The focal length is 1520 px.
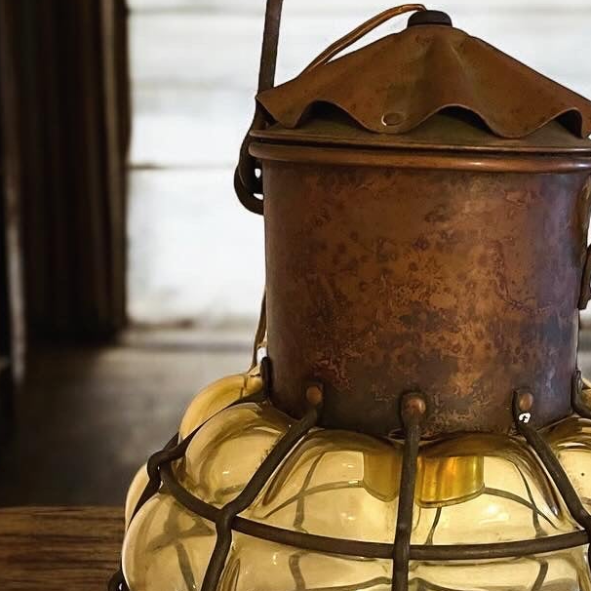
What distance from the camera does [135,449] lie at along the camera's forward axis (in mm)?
4055

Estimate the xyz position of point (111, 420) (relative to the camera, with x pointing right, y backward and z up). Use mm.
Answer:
(-513, -4290, -352)

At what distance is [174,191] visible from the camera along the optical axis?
205 inches

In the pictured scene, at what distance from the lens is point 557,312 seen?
59 centimetres

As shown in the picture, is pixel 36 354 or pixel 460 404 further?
pixel 36 354

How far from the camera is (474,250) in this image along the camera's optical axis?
0.57 metres

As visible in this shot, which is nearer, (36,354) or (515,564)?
(515,564)

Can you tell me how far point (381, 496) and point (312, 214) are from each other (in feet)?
0.36

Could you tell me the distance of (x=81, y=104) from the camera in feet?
16.5

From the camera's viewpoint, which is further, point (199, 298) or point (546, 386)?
point (199, 298)

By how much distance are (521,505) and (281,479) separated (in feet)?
0.30

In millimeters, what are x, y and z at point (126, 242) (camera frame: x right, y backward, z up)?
(-562, -5173, 174)

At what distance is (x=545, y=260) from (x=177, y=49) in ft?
15.3

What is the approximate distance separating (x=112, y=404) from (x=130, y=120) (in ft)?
3.80

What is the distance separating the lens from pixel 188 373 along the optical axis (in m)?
4.76

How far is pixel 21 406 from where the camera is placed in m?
4.48

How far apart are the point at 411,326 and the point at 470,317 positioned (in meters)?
0.02

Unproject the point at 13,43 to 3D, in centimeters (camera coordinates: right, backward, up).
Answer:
(-88, -495, 79)

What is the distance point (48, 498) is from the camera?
3778 millimetres

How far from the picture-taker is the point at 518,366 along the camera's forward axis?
0.58 metres

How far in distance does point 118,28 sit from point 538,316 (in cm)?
464
